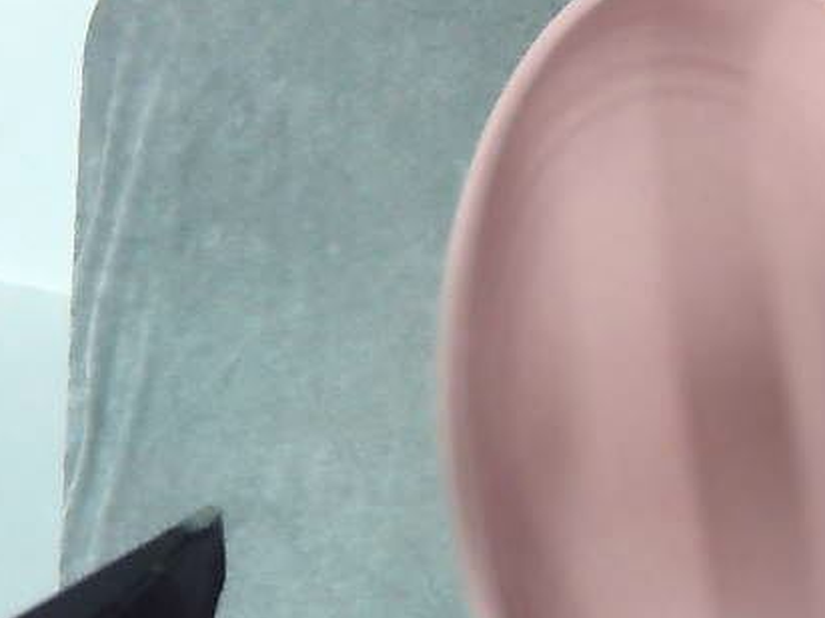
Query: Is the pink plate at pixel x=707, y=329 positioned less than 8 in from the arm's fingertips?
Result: yes
